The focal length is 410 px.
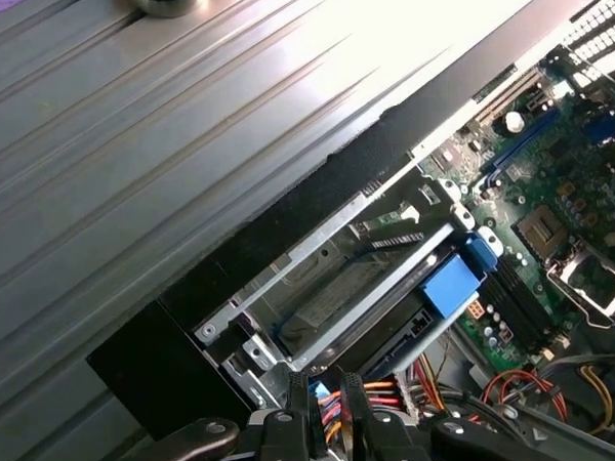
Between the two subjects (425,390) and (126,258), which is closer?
(425,390)

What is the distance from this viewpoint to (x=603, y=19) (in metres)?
0.349

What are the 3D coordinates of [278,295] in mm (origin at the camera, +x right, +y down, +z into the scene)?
(-25, 55, 341)

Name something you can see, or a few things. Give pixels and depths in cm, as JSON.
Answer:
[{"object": "disk", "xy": [391, 325], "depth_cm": 19.9}]

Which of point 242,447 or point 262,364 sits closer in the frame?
point 242,447

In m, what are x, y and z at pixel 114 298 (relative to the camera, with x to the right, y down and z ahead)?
(-0.155, 0.055, 0.322)

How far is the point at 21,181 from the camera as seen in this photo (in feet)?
1.040

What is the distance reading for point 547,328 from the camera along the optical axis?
1.186ft

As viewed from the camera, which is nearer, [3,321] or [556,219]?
[3,321]

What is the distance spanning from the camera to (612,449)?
253 mm

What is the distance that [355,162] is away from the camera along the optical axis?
181mm

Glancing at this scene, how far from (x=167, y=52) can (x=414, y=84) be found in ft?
0.750

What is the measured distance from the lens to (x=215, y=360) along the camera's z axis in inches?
6.58

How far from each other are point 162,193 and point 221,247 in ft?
0.640

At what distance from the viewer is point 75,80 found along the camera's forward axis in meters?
0.332

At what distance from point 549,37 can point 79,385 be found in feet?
1.278

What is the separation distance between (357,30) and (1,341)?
402 millimetres

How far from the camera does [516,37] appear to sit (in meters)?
0.204
